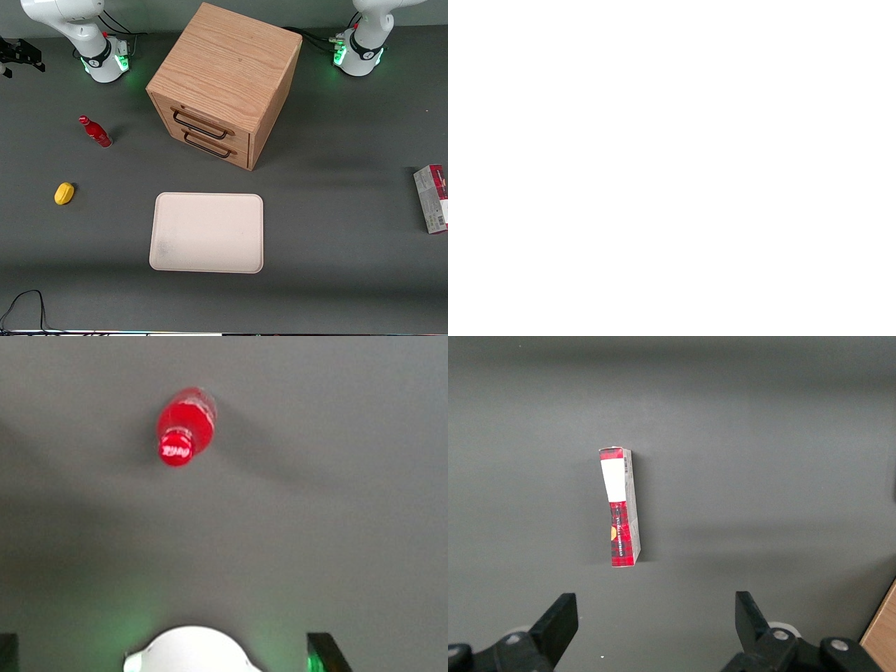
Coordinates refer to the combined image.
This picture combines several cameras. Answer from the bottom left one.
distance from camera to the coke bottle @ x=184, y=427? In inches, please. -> 16.1
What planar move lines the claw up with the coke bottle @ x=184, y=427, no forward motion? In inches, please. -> 0.2 to the right; 2.4 up
